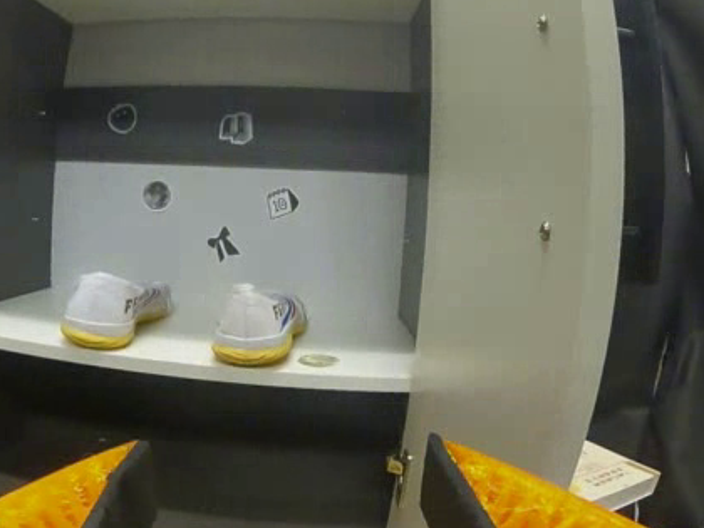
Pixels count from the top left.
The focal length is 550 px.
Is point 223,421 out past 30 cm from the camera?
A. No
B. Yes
B.
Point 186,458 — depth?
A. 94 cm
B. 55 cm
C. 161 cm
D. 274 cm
B.
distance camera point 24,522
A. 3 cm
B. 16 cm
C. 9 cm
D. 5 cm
C.
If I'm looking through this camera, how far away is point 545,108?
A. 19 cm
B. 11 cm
A.
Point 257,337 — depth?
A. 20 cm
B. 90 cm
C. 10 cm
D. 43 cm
D.
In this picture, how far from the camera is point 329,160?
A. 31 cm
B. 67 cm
B.
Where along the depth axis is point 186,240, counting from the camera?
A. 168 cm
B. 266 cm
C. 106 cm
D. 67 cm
D.
